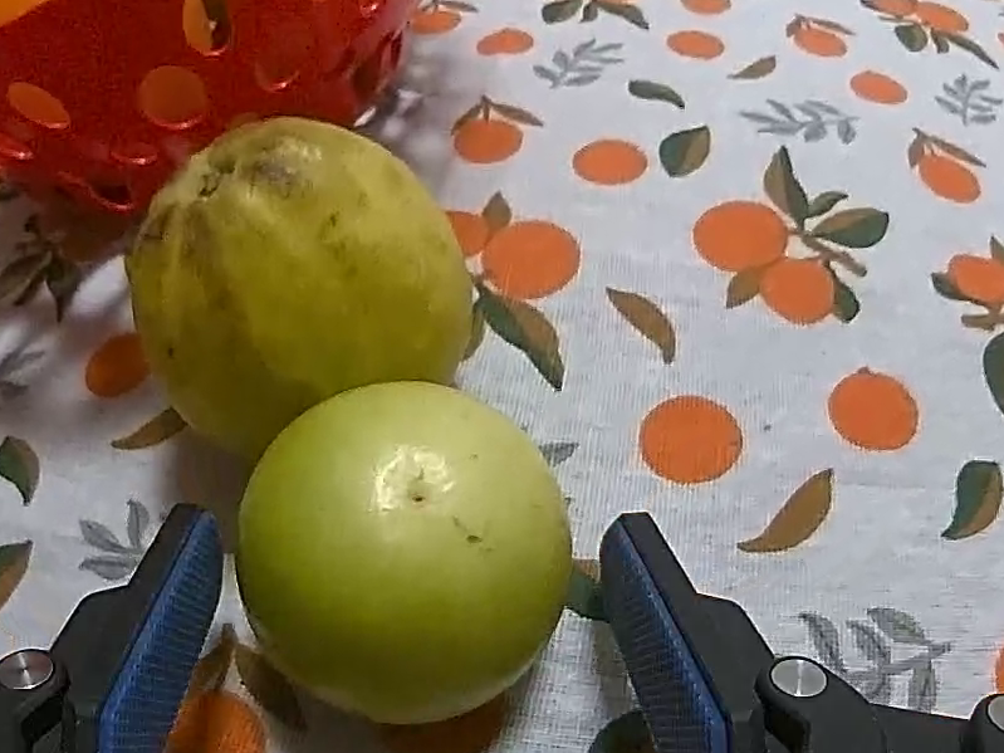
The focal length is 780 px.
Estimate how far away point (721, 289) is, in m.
0.170
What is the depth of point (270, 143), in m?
0.124
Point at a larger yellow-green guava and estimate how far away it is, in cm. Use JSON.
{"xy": [294, 272], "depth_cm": 11.7}
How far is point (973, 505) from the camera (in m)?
0.120
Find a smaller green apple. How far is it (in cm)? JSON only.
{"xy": [407, 548], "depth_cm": 9.1}
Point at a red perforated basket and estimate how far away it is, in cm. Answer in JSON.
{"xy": [131, 42], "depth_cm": 13.9}
